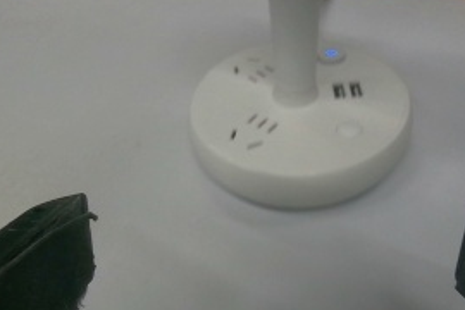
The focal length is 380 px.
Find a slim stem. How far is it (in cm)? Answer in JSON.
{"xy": [297, 40], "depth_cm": 16.7}
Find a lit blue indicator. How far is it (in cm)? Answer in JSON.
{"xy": [334, 54], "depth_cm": 21.7}
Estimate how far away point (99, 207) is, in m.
0.20
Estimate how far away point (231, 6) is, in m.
0.34
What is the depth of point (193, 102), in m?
0.21
